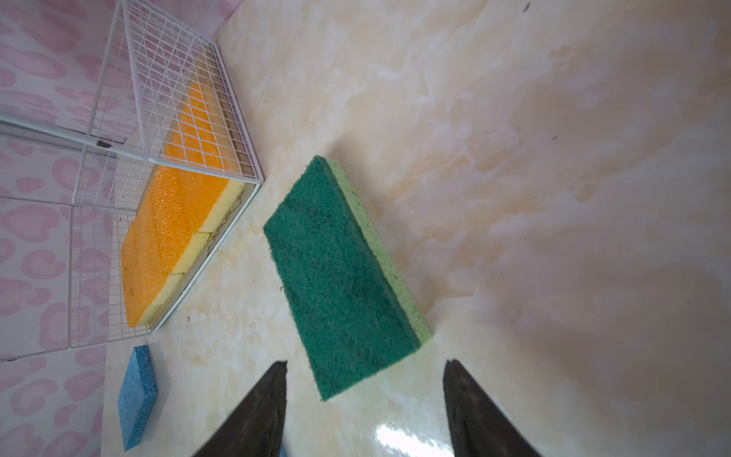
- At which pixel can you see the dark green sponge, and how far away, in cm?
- (340, 277), 14.0 cm
